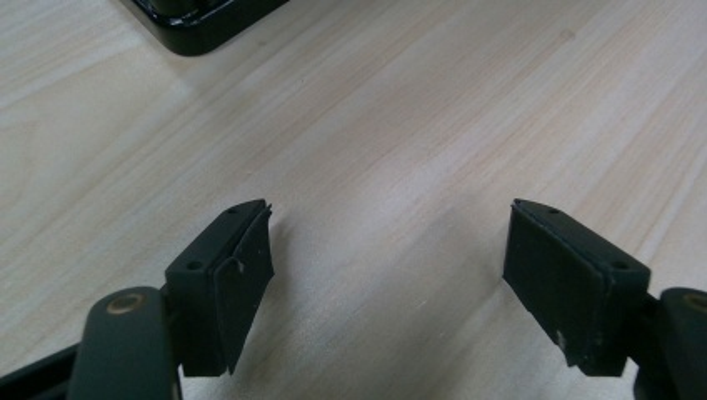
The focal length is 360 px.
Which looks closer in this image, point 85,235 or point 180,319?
point 180,319

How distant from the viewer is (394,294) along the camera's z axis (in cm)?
10.6

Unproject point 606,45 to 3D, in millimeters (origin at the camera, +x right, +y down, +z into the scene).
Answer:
(100, -60, 141)

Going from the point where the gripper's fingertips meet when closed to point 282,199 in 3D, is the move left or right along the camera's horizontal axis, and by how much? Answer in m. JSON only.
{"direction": "left", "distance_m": 0.033}

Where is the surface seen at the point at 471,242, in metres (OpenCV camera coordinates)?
(0.037, 0.013, 0.112)

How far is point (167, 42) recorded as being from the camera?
5.03 inches

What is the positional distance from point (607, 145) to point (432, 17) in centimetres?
8.0

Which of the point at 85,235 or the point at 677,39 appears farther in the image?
the point at 677,39

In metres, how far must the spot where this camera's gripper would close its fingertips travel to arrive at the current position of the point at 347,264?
0.018

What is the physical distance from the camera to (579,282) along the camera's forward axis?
0.220 feet

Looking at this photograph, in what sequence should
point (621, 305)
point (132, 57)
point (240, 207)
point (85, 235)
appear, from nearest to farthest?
1. point (621, 305)
2. point (240, 207)
3. point (85, 235)
4. point (132, 57)

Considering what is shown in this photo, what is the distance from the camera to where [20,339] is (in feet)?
0.321

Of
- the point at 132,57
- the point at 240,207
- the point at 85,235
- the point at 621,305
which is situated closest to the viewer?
the point at 621,305

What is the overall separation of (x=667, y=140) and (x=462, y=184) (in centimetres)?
7.7

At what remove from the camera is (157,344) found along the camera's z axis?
5.4 centimetres

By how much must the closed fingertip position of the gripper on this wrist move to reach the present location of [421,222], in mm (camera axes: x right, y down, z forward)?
(11, 1, 1)

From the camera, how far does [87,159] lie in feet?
0.382

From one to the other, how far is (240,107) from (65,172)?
59 millimetres

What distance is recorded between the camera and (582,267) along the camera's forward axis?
2.59 inches

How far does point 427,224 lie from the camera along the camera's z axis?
11.4cm

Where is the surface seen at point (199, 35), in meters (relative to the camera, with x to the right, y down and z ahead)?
(-0.053, -0.057, 0.125)

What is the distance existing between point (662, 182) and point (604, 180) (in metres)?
0.020

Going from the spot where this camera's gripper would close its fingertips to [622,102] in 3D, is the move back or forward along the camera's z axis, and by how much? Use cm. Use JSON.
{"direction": "forward", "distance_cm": 1.9}

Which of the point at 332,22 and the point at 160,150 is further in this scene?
the point at 332,22

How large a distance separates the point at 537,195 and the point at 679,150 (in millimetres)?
56

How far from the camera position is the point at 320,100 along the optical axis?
12.7 cm

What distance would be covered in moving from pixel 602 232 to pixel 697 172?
4.4 centimetres
